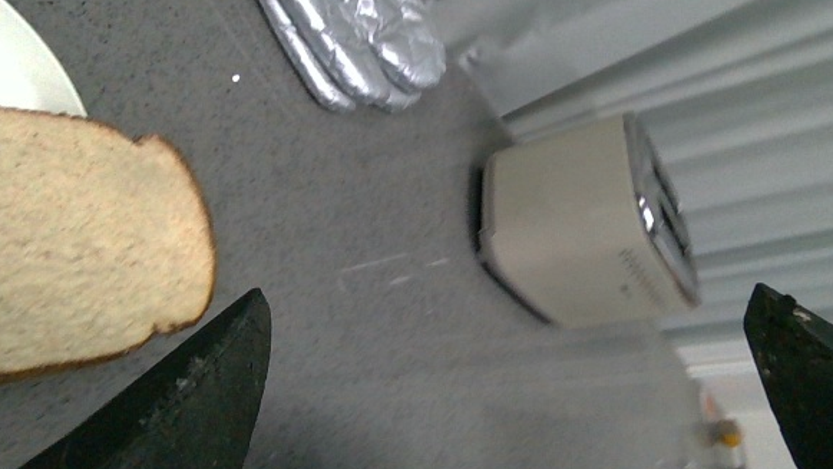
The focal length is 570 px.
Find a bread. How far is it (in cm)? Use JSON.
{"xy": [76, 235], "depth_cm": 22.8}
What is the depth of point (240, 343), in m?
0.086
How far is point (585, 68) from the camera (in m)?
0.680
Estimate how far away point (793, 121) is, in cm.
73.6
